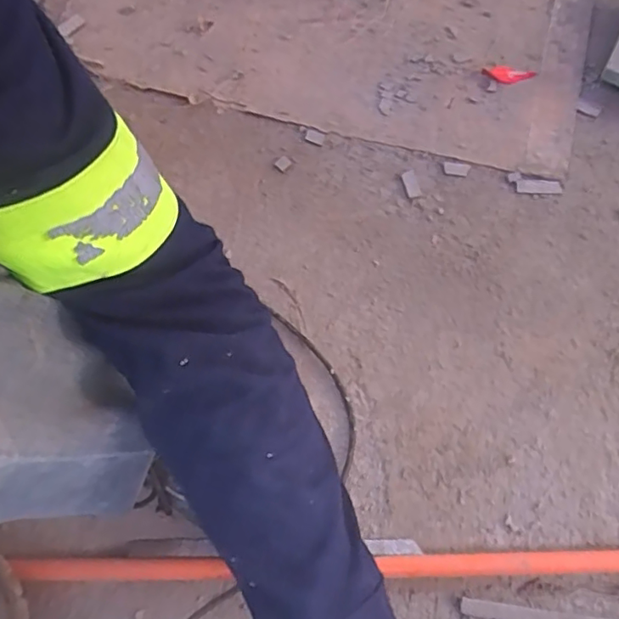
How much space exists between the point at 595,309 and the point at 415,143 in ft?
1.03

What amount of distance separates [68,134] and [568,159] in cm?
64.8

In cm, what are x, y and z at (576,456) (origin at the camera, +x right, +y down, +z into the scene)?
(28.9, 15.9, 54.5)

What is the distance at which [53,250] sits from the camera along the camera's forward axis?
0.24 metres

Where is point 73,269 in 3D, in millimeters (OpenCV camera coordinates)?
(-101, -17, 246)

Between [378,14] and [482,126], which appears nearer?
[482,126]

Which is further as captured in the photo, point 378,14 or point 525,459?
point 378,14

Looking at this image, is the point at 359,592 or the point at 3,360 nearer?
the point at 3,360

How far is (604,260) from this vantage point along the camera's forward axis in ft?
2.05

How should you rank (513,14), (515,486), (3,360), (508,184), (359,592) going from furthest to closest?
1. (513,14)
2. (508,184)
3. (515,486)
4. (359,592)
5. (3,360)

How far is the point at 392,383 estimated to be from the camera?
0.60m

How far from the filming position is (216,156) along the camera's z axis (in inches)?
28.56

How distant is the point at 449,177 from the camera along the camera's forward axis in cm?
68.7

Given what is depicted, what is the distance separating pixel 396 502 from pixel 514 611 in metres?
0.15

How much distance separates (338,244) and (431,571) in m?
0.38

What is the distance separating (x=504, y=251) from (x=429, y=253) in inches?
3.72

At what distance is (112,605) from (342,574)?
375mm

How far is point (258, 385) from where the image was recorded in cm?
28.9

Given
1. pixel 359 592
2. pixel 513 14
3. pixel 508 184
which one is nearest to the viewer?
pixel 359 592

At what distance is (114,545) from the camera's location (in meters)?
0.57

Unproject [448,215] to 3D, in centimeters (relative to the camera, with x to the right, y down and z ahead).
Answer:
(17.7, -11.9, 66.4)

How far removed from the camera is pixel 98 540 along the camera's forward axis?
0.57 m

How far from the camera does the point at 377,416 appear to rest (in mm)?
588
